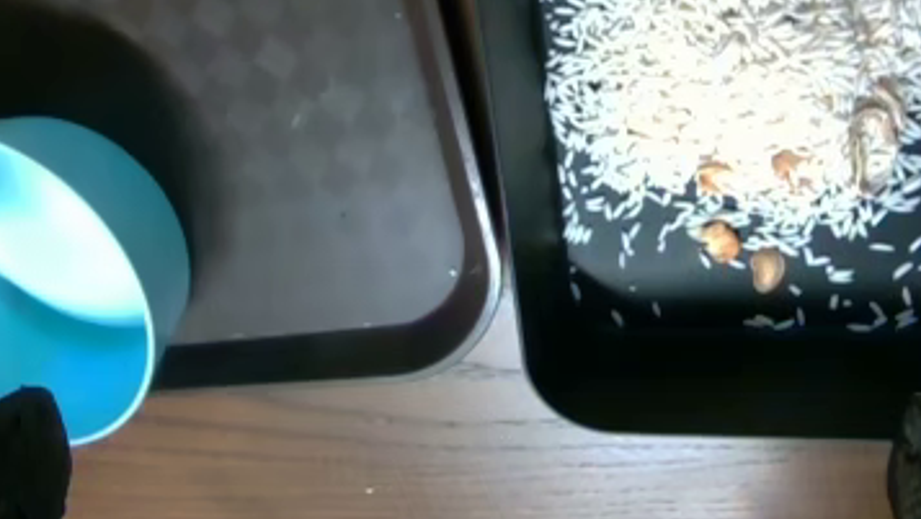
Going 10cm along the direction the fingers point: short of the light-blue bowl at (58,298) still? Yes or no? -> yes
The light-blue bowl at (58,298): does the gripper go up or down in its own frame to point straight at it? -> down
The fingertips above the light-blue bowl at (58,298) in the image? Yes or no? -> no
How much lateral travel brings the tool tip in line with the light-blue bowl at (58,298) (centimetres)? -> 15.8 left
